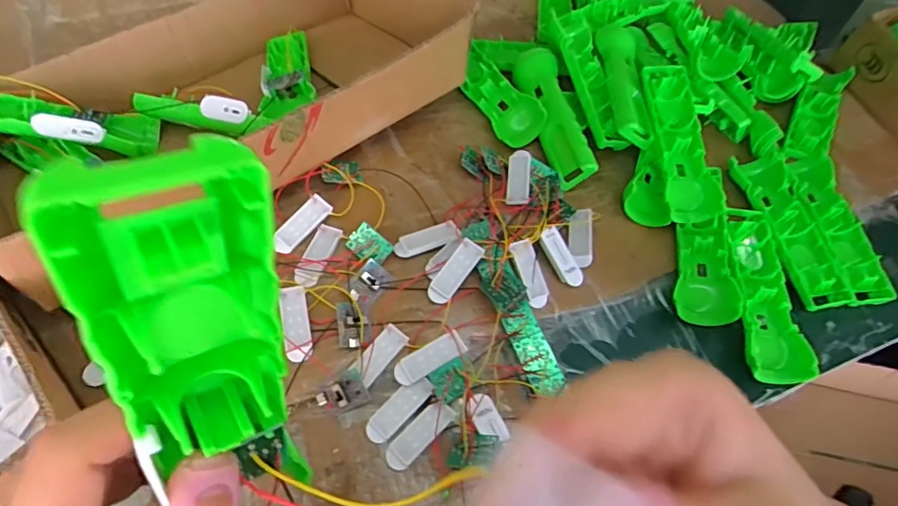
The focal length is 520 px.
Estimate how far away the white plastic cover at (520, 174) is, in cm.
49.3
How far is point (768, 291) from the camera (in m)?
0.441
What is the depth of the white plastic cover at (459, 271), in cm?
43.0
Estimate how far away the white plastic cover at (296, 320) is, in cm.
39.8
